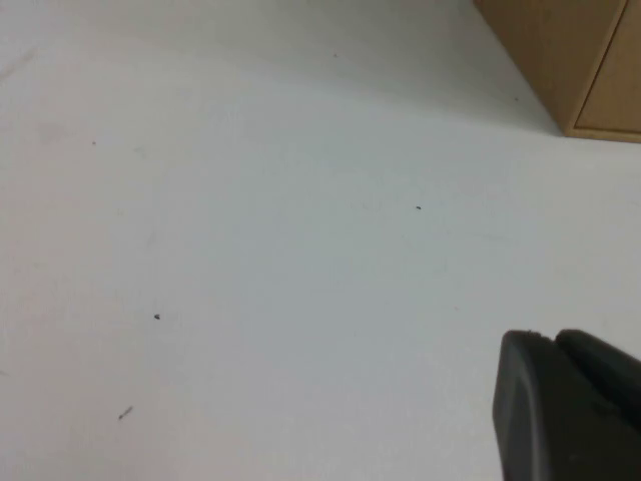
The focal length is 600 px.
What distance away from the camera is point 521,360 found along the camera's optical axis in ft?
0.325

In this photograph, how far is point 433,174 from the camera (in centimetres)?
39.8

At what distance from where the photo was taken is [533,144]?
1.419ft

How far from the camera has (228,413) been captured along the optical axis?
0.828 ft

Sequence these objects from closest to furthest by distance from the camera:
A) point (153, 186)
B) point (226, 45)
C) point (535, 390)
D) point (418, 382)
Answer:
1. point (535, 390)
2. point (418, 382)
3. point (153, 186)
4. point (226, 45)

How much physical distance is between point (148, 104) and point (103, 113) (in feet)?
0.109

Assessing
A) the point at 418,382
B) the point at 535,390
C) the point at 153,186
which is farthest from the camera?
the point at 153,186

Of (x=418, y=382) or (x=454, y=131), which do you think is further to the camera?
(x=454, y=131)

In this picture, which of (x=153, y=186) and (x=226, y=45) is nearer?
(x=153, y=186)

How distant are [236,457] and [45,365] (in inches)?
3.83

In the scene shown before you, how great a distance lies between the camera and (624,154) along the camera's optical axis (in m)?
0.426

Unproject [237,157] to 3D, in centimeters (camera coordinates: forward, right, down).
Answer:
(40.4, -5.1, -6.0)

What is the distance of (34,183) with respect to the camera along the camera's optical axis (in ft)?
1.216

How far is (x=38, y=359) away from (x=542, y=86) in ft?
1.329

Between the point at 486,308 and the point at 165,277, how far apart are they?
16.4 cm

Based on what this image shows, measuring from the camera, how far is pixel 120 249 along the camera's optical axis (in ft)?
1.079

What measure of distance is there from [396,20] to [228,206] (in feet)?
1.143

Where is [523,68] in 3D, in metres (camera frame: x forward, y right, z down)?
(0.513, 0.175, -0.151)

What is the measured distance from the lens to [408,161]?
40.9 centimetres

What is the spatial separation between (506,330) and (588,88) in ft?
0.720

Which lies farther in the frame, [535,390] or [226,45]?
[226,45]

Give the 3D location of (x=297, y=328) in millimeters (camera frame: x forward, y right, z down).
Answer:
(290, -8, 38)

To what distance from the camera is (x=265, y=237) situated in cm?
34.2
